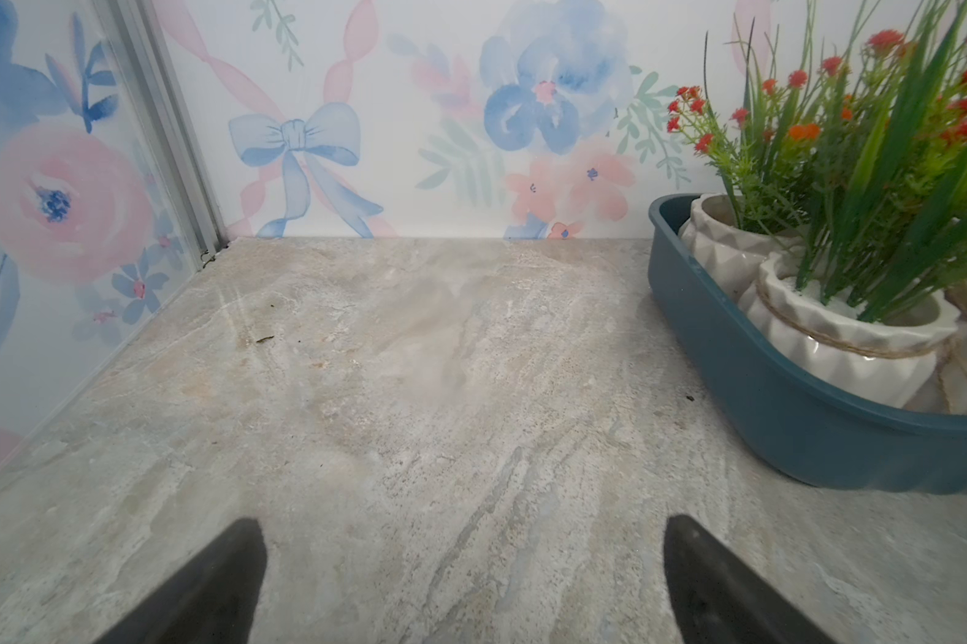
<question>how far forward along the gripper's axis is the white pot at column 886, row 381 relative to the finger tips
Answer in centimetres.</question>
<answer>10.5 centimetres</answer>
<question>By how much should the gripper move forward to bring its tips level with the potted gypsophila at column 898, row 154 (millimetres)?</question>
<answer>133 millimetres</answer>
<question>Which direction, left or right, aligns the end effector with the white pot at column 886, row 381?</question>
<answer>Right</answer>
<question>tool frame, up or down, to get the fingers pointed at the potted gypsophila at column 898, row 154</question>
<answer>Up</answer>
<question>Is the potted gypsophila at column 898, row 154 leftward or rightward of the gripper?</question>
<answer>Right</answer>
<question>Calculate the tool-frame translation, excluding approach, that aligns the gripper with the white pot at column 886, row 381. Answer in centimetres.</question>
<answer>Right 21.3 centimetres / down 3.9 centimetres</answer>
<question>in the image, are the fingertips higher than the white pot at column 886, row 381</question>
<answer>No</answer>
